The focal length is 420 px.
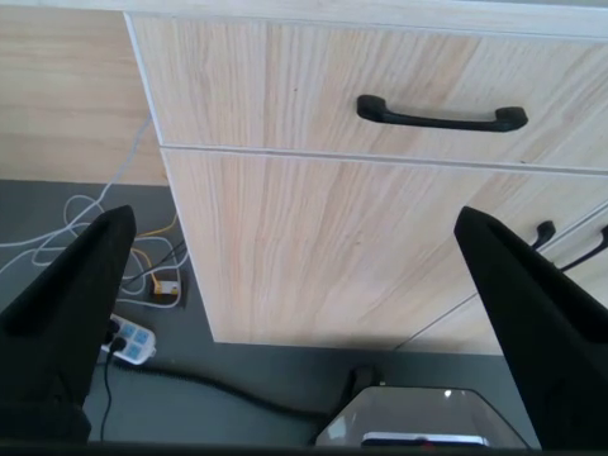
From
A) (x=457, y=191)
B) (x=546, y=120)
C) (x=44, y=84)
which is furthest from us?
(x=44, y=84)

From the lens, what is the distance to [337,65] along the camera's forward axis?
28.5cm

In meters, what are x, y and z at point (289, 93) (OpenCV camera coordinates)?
(-0.011, -0.097, 0.303)

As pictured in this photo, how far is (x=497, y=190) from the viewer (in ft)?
1.381

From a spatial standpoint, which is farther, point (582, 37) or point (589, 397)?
point (582, 37)

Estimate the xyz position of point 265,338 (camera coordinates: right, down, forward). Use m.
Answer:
(-0.083, 0.236, 0.891)

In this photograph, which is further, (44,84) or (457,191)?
(44,84)

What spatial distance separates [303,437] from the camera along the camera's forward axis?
90.7 centimetres

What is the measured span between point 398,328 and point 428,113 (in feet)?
1.934

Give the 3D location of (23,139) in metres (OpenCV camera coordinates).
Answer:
(-0.677, -0.213, 0.963)

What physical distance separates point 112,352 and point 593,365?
0.986 metres

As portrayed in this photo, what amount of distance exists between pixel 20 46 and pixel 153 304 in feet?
1.976

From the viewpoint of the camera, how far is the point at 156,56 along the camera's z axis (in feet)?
0.893

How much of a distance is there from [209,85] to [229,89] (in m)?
0.014

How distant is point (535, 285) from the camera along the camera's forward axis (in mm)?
99

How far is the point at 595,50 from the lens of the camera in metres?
0.284

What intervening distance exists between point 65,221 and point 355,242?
0.870 m

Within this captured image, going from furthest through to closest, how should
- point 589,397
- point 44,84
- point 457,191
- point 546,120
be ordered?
point 44,84, point 457,191, point 546,120, point 589,397

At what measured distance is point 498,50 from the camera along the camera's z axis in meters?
0.280

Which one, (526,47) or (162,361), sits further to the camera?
(162,361)

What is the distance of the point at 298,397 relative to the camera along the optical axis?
3.085 ft

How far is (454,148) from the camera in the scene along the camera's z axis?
364mm

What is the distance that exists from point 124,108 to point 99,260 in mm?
911
